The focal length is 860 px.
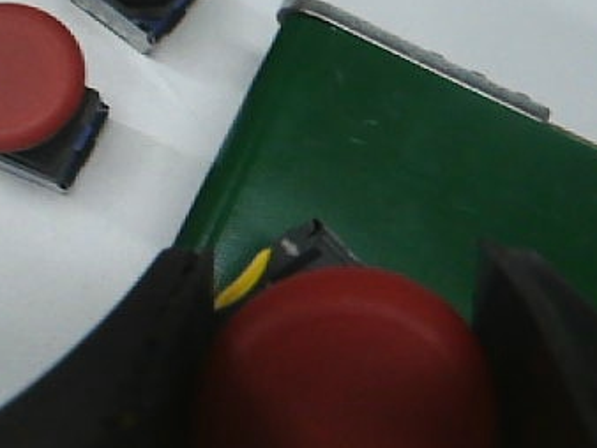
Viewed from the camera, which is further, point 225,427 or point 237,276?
point 237,276

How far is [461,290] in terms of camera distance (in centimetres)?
23.0

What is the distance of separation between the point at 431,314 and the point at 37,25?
0.482 feet

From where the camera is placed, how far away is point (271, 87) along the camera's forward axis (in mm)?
231

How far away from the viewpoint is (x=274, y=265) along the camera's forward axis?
0.718ft

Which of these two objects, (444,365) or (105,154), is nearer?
(444,365)

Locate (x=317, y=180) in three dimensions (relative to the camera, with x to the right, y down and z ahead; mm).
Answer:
(5, -11, 227)

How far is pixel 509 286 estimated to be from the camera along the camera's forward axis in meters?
0.112

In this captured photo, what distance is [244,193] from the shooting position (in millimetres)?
224

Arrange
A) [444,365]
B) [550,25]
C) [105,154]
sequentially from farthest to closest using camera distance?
[550,25]
[105,154]
[444,365]

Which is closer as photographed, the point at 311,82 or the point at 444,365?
the point at 444,365

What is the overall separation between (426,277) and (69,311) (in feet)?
0.387

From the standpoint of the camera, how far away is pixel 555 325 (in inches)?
3.94

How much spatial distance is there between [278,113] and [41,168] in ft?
0.240

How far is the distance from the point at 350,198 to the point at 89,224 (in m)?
0.099

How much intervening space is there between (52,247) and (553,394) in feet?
0.709

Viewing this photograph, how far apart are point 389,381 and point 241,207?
4.85 inches

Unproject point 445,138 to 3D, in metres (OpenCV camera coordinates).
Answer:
(0.040, -0.023, 0.234)

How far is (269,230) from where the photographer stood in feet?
0.735

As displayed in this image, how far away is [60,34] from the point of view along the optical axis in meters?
0.216

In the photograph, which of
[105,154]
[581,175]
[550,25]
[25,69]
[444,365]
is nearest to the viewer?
[444,365]

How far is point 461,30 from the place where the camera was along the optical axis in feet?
1.031

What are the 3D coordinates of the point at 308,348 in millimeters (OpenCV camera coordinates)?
(1, 15, 107)
